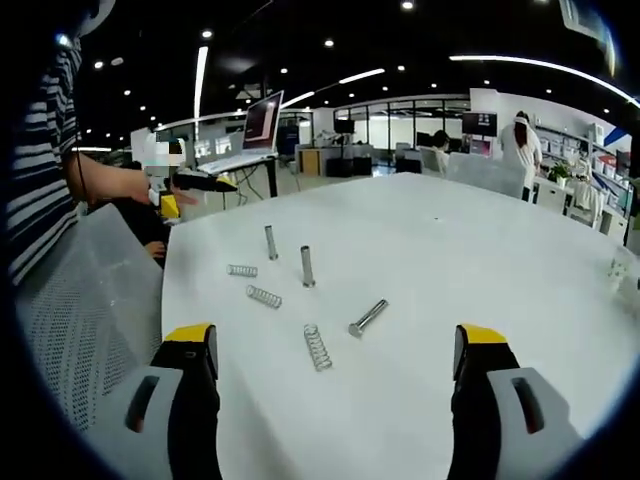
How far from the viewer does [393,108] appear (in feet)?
15.560

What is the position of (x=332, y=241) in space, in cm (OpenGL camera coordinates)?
(0.7, -0.9, -40.3)

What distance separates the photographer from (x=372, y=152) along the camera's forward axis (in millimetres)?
5200

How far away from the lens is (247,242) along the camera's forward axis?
416mm

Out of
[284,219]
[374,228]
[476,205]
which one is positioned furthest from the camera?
[476,205]

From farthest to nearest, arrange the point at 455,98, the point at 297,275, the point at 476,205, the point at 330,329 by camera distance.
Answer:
the point at 455,98 > the point at 476,205 > the point at 297,275 > the point at 330,329

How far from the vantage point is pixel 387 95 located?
15.085ft

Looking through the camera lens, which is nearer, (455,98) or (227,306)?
(227,306)

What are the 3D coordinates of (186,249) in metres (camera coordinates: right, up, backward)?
(-0.319, -0.029, -0.396)

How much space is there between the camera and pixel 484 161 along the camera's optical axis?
82.8 centimetres

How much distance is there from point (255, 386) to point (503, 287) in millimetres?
349

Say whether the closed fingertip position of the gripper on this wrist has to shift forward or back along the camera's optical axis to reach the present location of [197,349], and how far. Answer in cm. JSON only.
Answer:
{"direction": "back", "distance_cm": 5.4}

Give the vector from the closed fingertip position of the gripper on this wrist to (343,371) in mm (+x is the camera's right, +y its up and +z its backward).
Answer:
(9, -61, -39)

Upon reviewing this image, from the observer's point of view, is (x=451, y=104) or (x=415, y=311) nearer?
(x=415, y=311)

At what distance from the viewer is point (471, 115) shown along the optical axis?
280.2 centimetres

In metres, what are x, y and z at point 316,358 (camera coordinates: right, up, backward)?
(-0.012, -0.117, -0.179)

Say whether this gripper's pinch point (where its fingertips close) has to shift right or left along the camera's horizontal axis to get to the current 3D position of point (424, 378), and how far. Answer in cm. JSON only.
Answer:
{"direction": "right", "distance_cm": 8.2}

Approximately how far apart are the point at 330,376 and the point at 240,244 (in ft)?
1.068

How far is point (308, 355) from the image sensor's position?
0.183 metres

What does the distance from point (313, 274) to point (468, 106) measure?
5795 millimetres

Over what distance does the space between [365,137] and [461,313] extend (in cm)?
580.7

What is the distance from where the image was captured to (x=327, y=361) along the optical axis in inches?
6.90

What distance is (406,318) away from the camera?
0.218 meters

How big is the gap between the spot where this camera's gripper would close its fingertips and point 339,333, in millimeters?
92

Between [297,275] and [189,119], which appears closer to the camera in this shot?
[297,275]

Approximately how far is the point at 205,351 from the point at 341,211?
1.686 feet

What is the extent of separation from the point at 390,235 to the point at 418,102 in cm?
572.6
